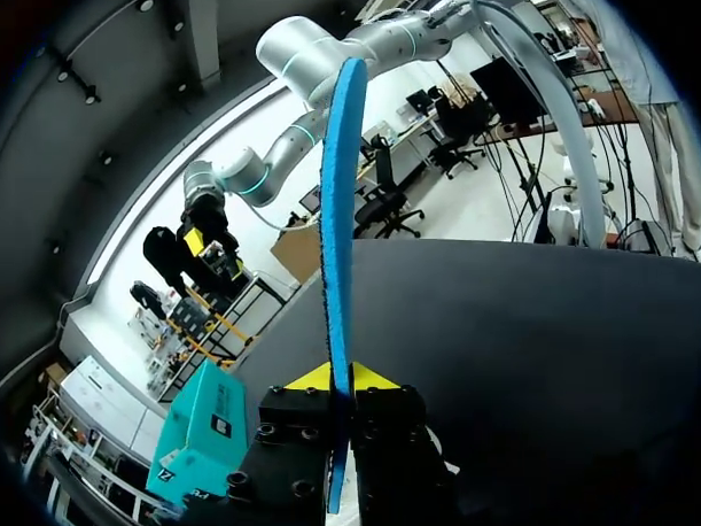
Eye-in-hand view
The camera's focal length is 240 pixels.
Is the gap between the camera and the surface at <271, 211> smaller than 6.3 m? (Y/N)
Y

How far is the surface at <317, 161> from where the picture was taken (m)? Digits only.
3.228

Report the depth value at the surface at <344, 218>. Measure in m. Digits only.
0.078

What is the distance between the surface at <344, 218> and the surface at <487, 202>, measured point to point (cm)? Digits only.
229.2

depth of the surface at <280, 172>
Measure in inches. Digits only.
23.4

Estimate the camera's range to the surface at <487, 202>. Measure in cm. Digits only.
192.1

